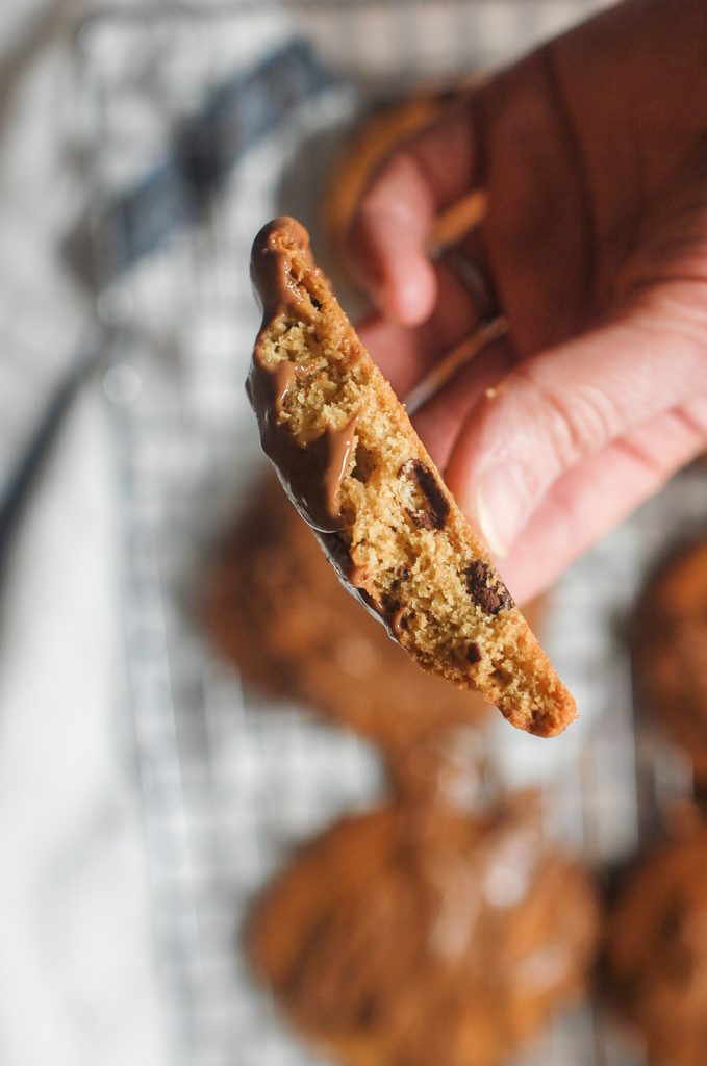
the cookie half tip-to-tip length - 7 cm
